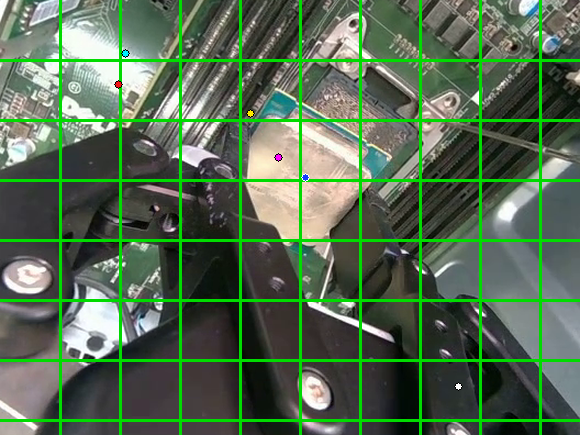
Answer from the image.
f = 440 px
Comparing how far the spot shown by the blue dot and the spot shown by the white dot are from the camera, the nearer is the spot shown by the white dot.
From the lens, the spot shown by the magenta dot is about 14.0 cm away.
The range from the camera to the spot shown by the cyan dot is 17.3 cm.
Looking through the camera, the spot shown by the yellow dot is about 19.0 cm away.
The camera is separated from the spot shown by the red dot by 18.0 cm.
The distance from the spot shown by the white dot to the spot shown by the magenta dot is 8.4 cm.
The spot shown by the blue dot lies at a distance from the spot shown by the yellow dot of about 6.0 cm.
